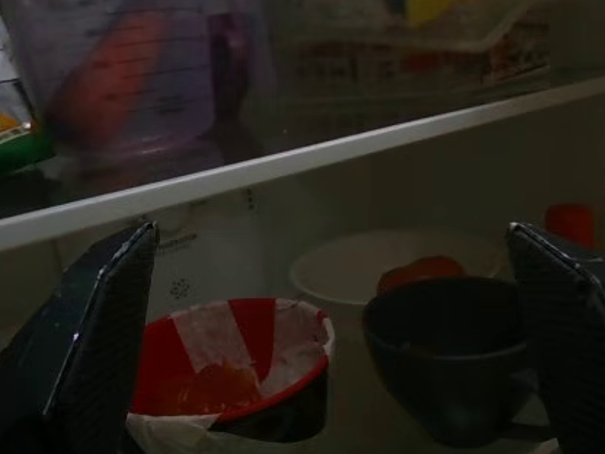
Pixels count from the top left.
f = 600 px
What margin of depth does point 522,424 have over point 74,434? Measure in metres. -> Point 522,424 sits 0.237 m further back.
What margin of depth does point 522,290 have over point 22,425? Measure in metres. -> Point 522,290 sits 0.033 m further back.
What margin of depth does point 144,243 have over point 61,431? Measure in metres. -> Point 144,243 sits 0.029 m further back.
